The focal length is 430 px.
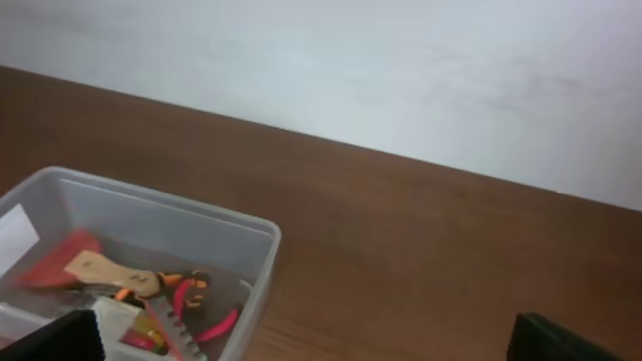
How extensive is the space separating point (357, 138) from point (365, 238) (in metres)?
0.233

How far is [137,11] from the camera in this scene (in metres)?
0.745

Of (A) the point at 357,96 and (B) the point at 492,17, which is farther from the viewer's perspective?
(A) the point at 357,96

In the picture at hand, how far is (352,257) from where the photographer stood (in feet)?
1.907

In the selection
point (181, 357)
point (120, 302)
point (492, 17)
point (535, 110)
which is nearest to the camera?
point (181, 357)

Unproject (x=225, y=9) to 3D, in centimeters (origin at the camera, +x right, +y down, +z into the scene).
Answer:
(-16.1, -28.6, 70.2)

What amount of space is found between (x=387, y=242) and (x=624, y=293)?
0.317 m

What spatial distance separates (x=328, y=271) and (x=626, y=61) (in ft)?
1.627

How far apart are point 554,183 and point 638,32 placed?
0.258 m

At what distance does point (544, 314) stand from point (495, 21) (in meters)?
0.399

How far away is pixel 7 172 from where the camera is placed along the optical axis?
0.635 metres

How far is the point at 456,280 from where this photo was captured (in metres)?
0.571

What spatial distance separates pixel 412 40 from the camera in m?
0.655

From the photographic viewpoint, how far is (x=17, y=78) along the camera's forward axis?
0.854 meters

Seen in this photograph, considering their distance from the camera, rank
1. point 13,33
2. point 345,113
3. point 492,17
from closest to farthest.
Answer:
1. point 492,17
2. point 345,113
3. point 13,33

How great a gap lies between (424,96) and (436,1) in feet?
0.486

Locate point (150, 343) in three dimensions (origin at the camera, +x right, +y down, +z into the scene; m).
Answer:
(-0.177, 0.168, 0.432)

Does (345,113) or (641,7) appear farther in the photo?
(345,113)

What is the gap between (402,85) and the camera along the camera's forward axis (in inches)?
27.70

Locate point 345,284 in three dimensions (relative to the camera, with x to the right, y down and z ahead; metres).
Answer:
(0.031, 0.132, 0.546)

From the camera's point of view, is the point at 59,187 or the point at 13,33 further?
the point at 13,33

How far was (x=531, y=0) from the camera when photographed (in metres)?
0.583

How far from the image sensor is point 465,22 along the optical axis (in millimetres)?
622
